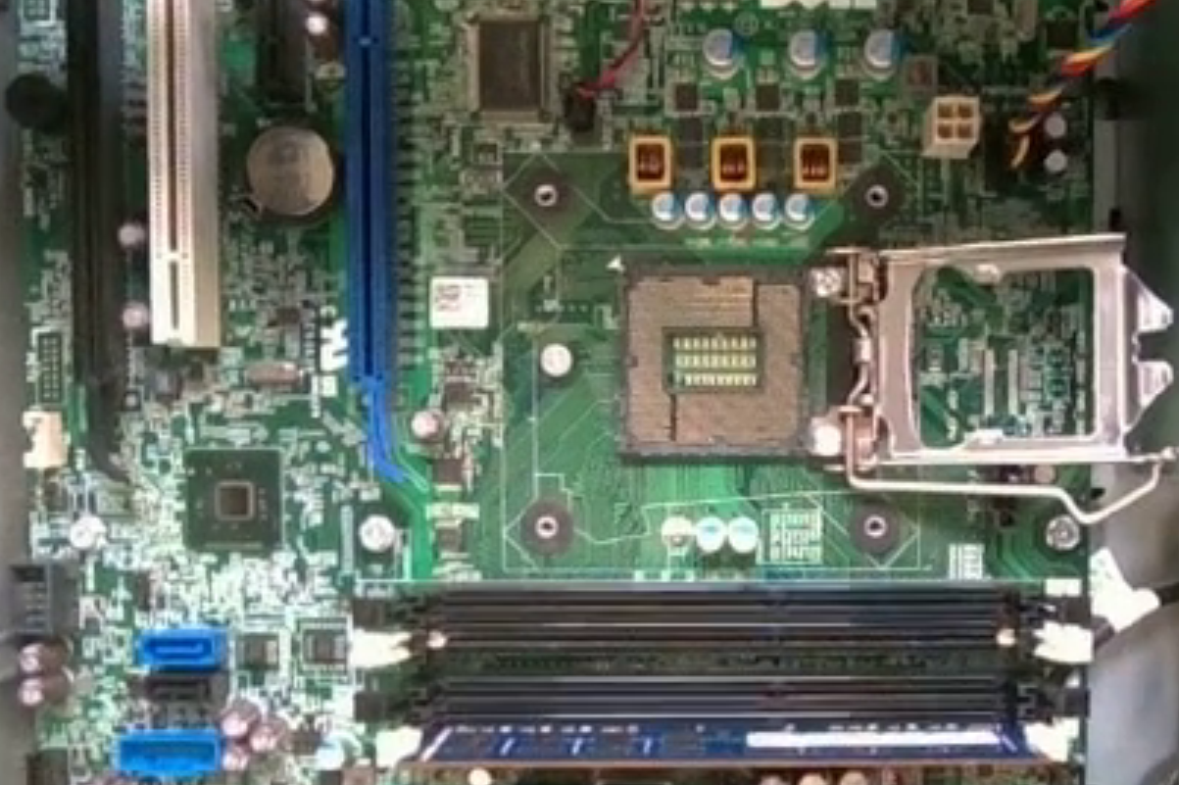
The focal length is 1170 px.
camera to the open processor socket distance pls Close to 26.6 centimeters.
9 centimeters wide hole, the open processor socket pass or not
Answer yes or no. yes
What distance separates the ram from the camera? Approximately 25.3 centimeters.
Kindly provide the distance between the ram at (712, 739) and the open processor socket at (724, 354). I'd say 8.6 centimeters.
